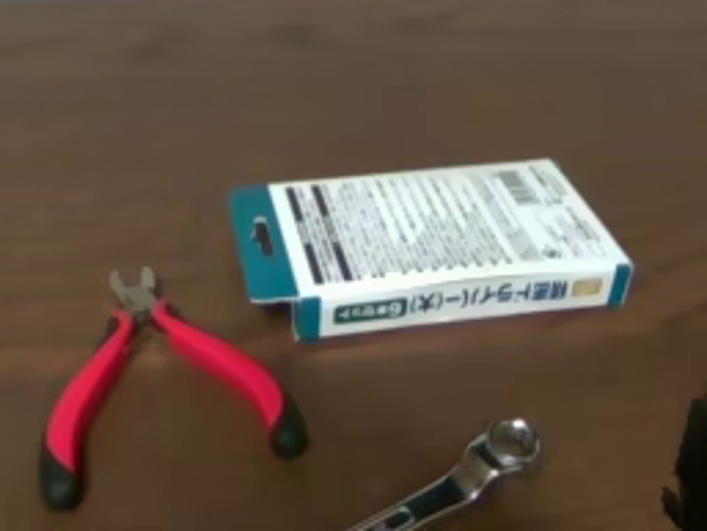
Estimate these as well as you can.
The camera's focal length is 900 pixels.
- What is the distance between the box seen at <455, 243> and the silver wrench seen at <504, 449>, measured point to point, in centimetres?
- 8.6 centimetres.
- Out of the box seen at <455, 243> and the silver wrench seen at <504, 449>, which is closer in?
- The silver wrench.
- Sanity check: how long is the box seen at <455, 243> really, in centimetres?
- 14.6 centimetres.
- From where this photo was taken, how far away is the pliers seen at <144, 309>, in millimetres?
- 342 millimetres.
